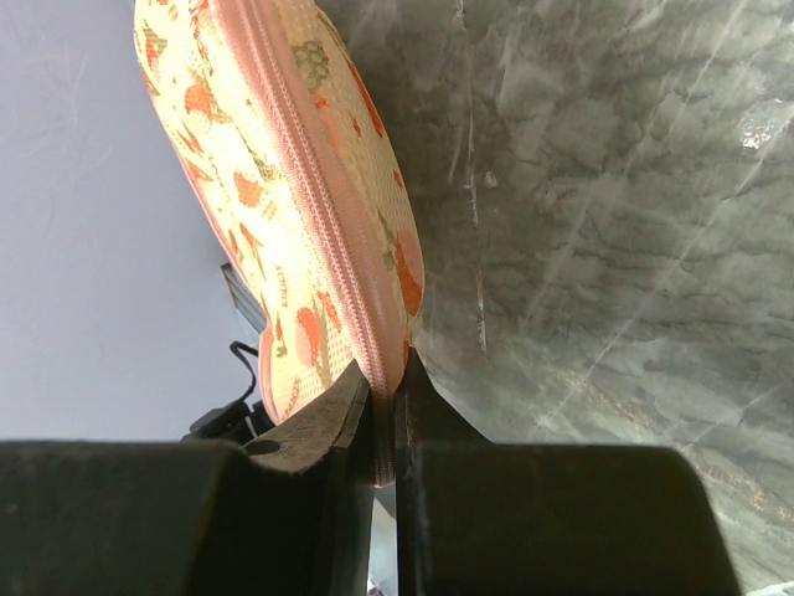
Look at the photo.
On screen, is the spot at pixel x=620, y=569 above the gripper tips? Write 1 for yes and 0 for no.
0.
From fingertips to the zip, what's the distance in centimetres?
About 6.2 cm from the zip.
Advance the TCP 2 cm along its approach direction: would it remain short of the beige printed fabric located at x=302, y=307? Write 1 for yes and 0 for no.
1
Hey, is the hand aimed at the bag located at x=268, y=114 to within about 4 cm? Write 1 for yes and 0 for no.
0
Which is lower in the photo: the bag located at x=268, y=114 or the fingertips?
The fingertips are lower in the photo.
